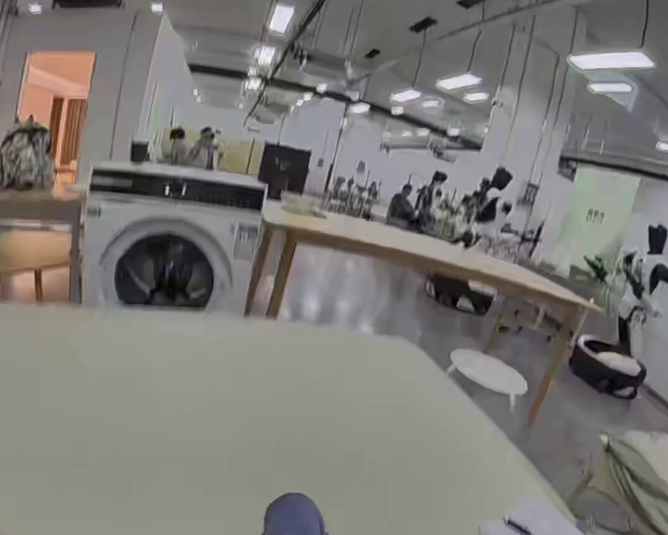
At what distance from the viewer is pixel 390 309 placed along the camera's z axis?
3809 millimetres

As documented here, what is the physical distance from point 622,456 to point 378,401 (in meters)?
1.046

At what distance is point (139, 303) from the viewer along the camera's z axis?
136.0cm

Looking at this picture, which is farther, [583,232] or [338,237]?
[583,232]

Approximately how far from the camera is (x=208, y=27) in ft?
23.890

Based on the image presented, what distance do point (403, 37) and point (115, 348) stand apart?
9566mm

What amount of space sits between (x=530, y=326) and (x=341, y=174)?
17.170 ft

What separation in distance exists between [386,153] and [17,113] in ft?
21.431

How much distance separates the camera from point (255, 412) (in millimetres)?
562

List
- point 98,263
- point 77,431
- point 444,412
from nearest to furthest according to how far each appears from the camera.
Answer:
point 77,431
point 444,412
point 98,263

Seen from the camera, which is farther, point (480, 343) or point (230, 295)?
point (480, 343)

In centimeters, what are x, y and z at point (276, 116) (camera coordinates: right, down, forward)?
(-106.7, -303.0, 792.7)

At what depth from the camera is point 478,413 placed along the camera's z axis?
75.0 cm

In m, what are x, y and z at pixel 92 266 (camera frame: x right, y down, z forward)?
(-0.806, -0.044, 1.247)

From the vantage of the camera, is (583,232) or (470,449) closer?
(470,449)

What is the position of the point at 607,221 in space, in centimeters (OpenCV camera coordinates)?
(310.1, -70.9, 413.1)

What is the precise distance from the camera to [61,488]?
321mm

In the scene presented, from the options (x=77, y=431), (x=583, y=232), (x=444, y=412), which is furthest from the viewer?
(x=583, y=232)

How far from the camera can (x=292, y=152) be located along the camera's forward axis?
794.3cm

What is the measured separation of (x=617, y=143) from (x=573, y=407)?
25.934ft

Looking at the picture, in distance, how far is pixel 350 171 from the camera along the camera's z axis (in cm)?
820.7

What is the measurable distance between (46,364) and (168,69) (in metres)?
7.278

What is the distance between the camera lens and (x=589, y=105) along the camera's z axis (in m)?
7.686
